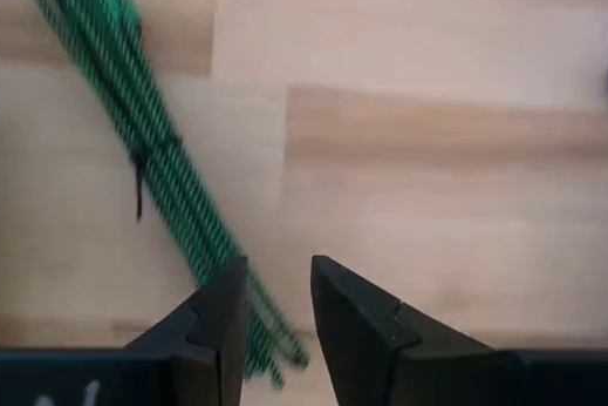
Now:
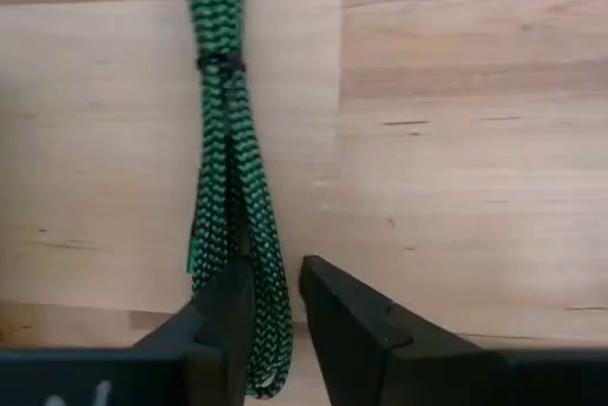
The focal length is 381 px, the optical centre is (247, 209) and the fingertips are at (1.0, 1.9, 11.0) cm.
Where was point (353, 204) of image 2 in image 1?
[290, 233]
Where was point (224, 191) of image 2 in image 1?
[191, 220]
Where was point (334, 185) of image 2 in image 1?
[278, 220]
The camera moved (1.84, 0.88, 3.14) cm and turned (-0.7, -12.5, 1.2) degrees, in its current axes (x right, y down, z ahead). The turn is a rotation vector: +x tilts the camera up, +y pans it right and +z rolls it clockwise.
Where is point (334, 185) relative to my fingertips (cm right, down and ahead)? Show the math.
Match in image 1: (278, 220)
Lens distortion: small
With the camera's turn undone = (278, 220) rotated by (0.7, 12.5, -1.2) degrees = (365, 214)
Parallax in x = 365 - 334 = 31 px
Pixels from centre = 365 - 247 = 118 px
Depth = (focal length * move right - pixels from centre * move ahead) / parallax = (381 * 1.84 - 118 * 3.14) / 31 = (701.04 - 370.52) / 31 = 330.52 / 31 = 10.7 cm
Right of the camera = (x - centre x) * depth / focal length = (334 - 247) * 10.7 / 381 = 2.4 cm
Down from the camera = (y - centre y) * depth / focal length = (185 - 209) * 10.7 / 381 = -0.7 cm
Offset = (right, down, depth) - fingertips = (2.4, -0.7, 10.7) - (1.0, 1.9, 11.0) = (1.4, -2.6, -0.3) cm
If I closed now, would that point be between the fingertips? no
